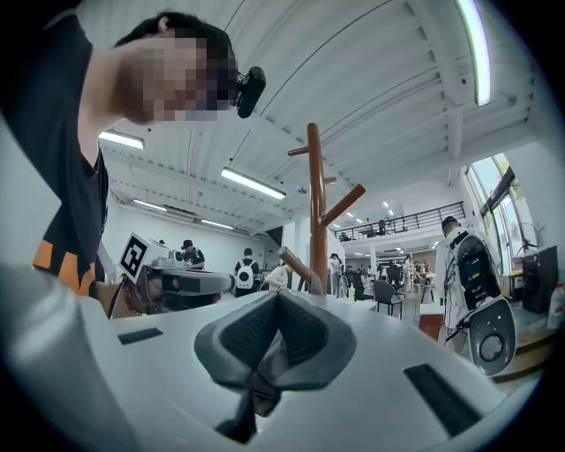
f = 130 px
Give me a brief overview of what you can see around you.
You are in a large, bright indoor space with a white ceiling, strip lights and a railed upper level in the background. A brown stand with branch-like pegs rises beyond your dark gripper jaws, and a person in a dark top with a device on their head leans in on the left. Several other people are further back, and there are tall windows on the right.
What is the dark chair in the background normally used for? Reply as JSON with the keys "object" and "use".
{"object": "chair", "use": "sitting on"}
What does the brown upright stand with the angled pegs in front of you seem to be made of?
It seems to be made of wood.
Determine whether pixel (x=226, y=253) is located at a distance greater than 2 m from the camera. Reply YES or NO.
YES
